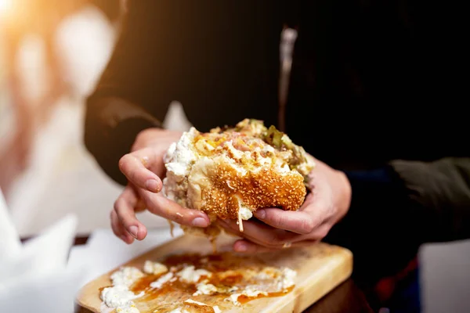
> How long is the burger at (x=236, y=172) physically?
close to 12.5 centimeters
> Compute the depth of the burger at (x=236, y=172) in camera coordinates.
It's roughly 52.5 centimeters from the lens.
